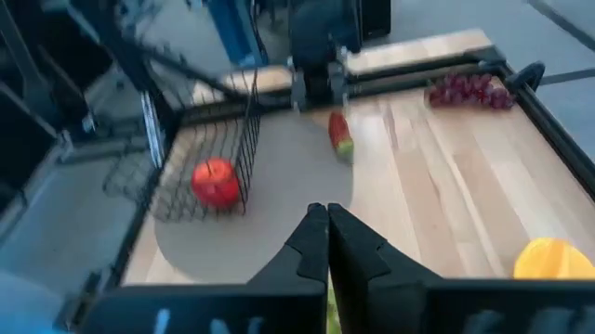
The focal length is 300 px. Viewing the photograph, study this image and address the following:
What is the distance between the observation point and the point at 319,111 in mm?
661

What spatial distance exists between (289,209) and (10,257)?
1.818 m

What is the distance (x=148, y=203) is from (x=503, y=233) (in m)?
0.604

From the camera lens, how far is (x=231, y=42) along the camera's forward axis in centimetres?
223.7

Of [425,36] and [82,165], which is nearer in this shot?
[82,165]

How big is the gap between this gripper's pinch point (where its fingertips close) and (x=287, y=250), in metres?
0.043

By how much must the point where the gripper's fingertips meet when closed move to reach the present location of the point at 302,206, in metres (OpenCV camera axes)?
(-0.002, 0.049, 0.400)

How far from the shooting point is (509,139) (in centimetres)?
50.5

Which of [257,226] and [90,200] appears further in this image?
[90,200]

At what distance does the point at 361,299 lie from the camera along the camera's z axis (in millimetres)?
64

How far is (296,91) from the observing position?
0.677 metres

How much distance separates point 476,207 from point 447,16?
2700 millimetres

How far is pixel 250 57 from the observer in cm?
234.4

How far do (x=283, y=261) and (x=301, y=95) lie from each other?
0.629 m

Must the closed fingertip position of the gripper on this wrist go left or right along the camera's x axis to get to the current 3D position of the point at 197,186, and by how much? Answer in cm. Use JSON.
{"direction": "left", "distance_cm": 17.7}

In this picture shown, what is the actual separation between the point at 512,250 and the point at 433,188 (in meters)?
0.132

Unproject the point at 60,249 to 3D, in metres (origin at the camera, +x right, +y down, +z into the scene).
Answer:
(-1.190, 0.415, 1.485)

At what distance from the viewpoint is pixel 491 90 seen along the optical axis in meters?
0.539

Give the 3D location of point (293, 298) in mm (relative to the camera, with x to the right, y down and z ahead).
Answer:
(0, 15, 33)

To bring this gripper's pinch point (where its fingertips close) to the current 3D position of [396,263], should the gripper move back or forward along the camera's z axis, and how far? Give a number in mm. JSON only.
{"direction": "back", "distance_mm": 47}

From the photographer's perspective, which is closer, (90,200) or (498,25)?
(90,200)

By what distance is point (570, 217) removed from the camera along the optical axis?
40.2cm

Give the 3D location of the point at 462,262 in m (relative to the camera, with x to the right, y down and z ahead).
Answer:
(0.221, 0.128, 0.397)

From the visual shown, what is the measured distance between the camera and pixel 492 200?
44.3 centimetres

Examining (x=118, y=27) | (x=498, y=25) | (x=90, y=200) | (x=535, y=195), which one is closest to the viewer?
(x=535, y=195)

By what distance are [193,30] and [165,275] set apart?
120.69 inches

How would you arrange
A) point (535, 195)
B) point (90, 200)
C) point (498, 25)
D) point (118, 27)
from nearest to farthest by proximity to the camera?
point (535, 195) → point (118, 27) → point (90, 200) → point (498, 25)
